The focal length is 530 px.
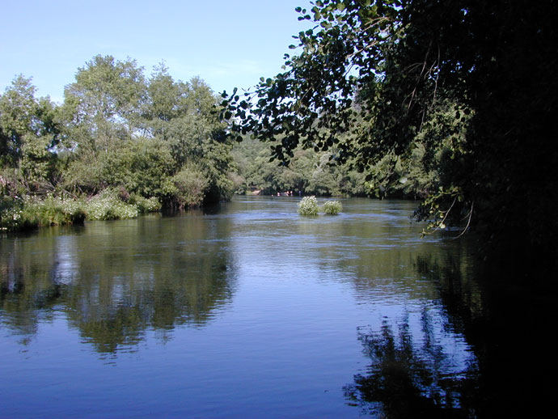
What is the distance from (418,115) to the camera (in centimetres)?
813

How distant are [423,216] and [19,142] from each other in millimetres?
40012

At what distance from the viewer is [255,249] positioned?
74.4 ft

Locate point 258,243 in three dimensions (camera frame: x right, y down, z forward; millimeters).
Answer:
(-963, 1605, 24812)

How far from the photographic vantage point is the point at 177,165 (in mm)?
58406

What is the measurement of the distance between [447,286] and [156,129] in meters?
50.8

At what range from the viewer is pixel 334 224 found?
35.2m

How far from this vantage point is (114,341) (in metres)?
9.25

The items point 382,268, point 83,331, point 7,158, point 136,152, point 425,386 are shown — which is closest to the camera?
point 425,386

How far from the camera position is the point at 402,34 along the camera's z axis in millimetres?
7727

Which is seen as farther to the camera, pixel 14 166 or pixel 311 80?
pixel 14 166

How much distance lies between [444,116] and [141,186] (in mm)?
42881

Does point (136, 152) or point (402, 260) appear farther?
point (136, 152)

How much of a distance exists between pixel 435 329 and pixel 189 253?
1325 centimetres

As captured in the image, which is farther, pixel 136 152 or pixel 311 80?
pixel 136 152

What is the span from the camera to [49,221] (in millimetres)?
33375

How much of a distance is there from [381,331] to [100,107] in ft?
158

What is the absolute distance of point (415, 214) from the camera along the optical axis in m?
9.76

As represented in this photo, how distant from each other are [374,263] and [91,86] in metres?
46.1

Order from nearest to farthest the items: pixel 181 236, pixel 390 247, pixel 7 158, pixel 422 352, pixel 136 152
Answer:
pixel 422 352 → pixel 390 247 → pixel 181 236 → pixel 7 158 → pixel 136 152

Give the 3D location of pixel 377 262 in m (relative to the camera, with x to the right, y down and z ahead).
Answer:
(3.39, 1.83, 18.34)

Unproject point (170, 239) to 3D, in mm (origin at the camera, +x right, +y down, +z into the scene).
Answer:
(-5389, 1503, 26328)

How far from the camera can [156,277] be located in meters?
15.8
